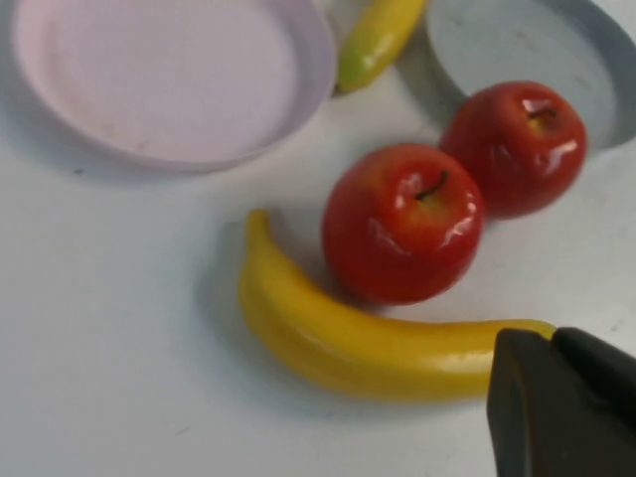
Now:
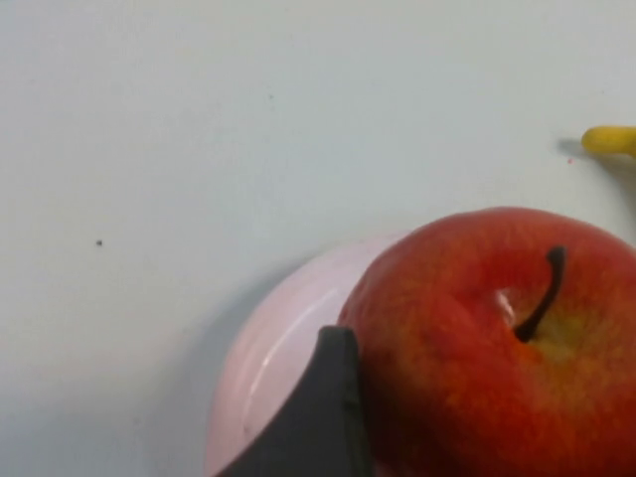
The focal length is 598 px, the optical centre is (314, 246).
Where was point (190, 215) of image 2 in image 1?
out of view
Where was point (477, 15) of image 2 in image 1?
out of view
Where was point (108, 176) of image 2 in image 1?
out of view
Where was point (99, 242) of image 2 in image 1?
out of view
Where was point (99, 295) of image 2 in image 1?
out of view
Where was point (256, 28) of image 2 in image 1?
out of view
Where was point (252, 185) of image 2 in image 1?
out of view
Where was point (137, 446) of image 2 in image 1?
out of view
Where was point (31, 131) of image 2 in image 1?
out of view
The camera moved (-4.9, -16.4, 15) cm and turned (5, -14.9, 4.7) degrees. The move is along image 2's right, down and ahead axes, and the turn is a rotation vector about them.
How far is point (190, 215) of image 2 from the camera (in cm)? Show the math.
Match in image 1: out of view, so can't triangulate
Depth ≈ 31.8 cm
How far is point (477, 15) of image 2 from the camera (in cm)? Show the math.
Match in image 1: out of view, so can't triangulate
Depth ≈ 41.1 cm
